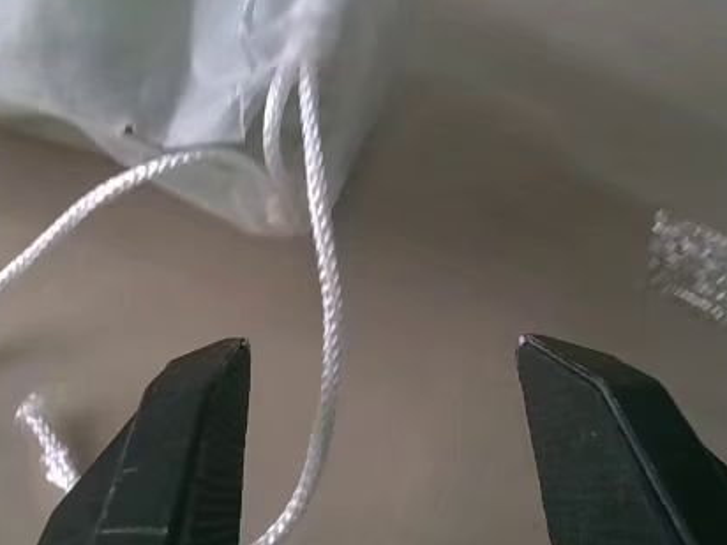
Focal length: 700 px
Q: Where along the depth axis is the spot at pixel (69, 335), counting from the camera? A rough figure will do.
A: around 14 cm
Q: From the viewpoint of this shot, is the spot at pixel (157, 475) under 10 cm away?
A: yes
Q: Can you tell how far the spot at pixel (659, 207) is from the camera? A rough figure will do.
A: around 24 cm
Q: Please report the distance between the lens and the spot at pixel (722, 482). A rough figure will do.
A: around 7 cm
